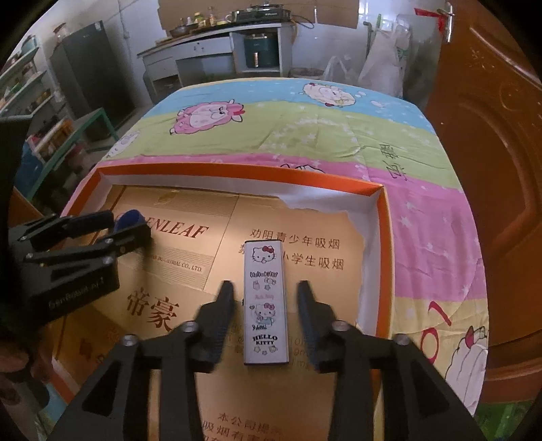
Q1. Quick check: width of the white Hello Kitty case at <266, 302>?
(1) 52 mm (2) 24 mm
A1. (2) 24 mm

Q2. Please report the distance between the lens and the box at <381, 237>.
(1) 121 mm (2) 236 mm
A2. (1) 121 mm

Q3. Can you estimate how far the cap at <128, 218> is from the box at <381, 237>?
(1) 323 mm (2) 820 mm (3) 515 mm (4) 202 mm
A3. (4) 202 mm

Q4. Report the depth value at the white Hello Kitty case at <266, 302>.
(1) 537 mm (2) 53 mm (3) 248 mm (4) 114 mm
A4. (4) 114 mm

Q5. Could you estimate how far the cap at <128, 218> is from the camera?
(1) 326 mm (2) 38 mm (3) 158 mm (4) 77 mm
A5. (3) 158 mm

